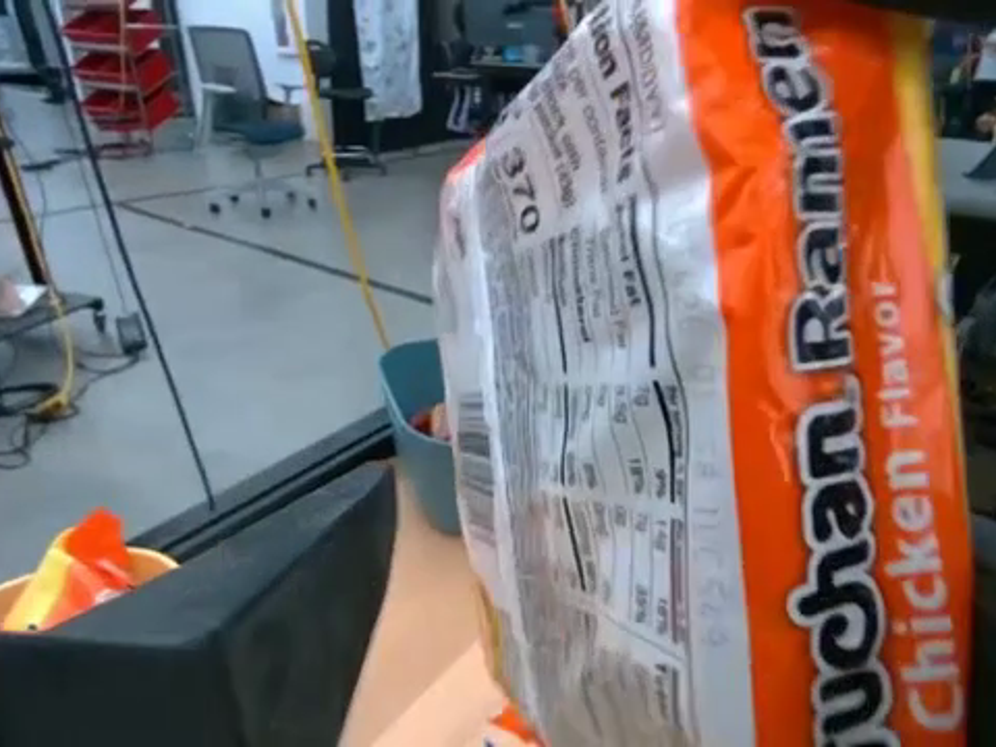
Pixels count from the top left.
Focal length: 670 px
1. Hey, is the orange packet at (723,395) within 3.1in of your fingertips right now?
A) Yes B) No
A
